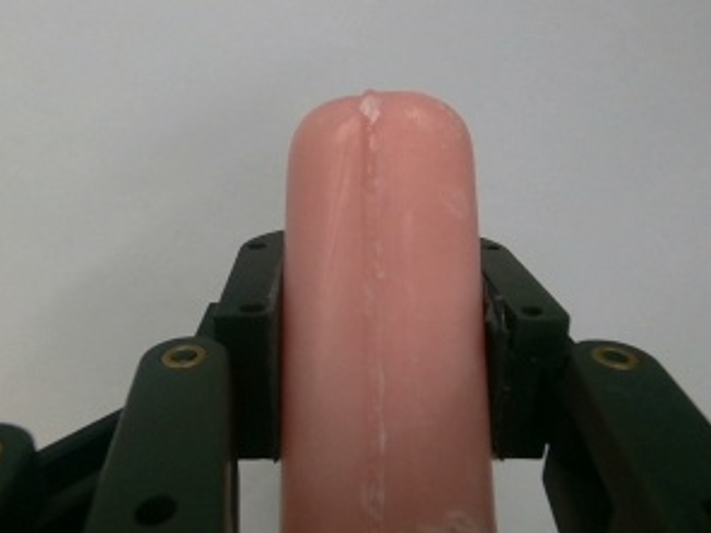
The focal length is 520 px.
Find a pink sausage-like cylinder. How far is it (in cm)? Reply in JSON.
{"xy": [387, 450], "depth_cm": 7.3}
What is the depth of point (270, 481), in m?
0.167
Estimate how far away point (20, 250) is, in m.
0.190
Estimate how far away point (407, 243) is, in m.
0.081
